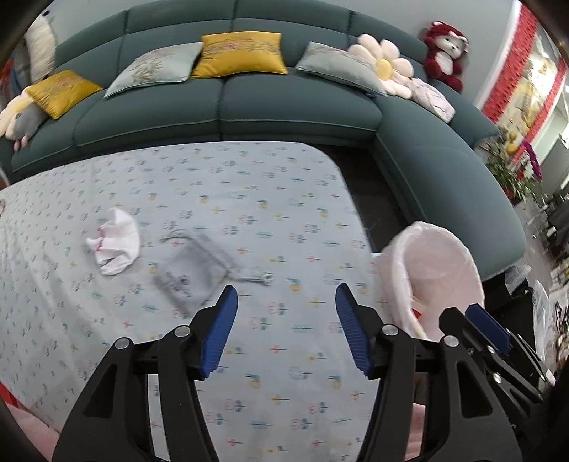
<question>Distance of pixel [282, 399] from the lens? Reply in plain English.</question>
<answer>0.194 meters, roughly.</answer>
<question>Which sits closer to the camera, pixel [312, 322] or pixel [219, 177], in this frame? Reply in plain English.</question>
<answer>It's pixel [312, 322].</answer>
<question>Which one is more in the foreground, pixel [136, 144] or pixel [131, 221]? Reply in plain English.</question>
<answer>Pixel [131, 221], it seems.</answer>
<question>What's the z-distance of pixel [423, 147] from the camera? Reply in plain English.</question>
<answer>About 0.669 meters.</answer>
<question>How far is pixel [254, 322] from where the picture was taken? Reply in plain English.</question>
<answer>About 0.243 meters from the camera.</answer>
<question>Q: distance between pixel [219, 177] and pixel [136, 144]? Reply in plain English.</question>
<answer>approx 0.625 meters</answer>
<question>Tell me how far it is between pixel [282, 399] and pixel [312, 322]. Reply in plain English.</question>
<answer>About 0.104 meters.</answer>
